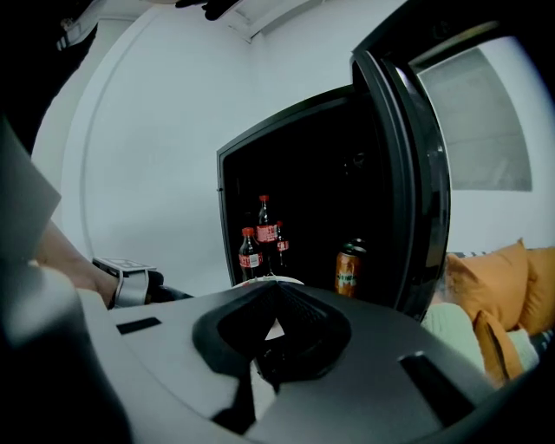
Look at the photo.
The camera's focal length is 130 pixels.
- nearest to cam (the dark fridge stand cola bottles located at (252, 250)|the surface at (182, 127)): the dark fridge stand cola bottles located at (252, 250)
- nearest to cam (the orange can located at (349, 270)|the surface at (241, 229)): the orange can located at (349, 270)
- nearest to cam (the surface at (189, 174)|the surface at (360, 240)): the surface at (360, 240)
